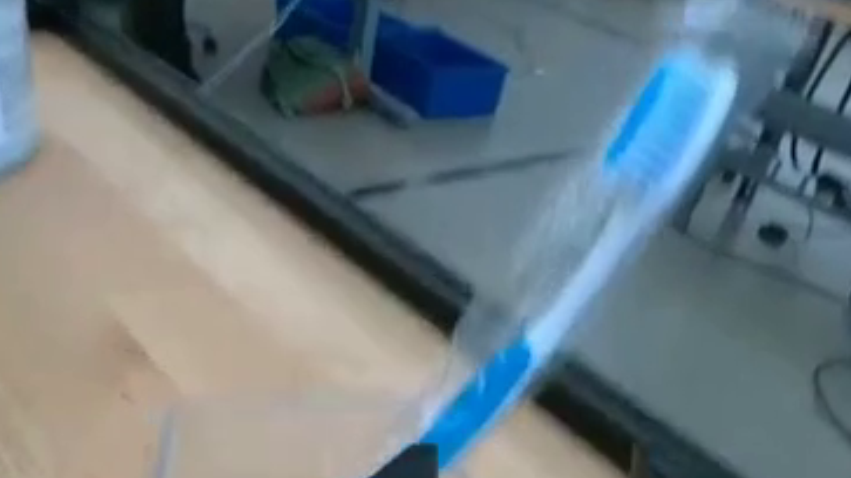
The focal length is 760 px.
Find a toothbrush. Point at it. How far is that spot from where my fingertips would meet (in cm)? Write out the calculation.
Where the fingertips would meet: at (534, 470), depth ≈ 10.9 cm
Toothbrush: at (674, 127), depth ≈ 13.9 cm
Ahead = object depth - fingertip depth = 13.9 - 10.9 = 3.0 cm
Right of the fingertips ≈ 2.9 cm
Down from the fingertips ≈ -5.8 cm
Total distance = √(ahead² + right² + down²) = √(3.0² + 2.9² + (-5.8)²) = 7.1 cm
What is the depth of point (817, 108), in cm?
227.8
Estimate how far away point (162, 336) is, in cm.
29.6
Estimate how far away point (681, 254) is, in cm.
250.3
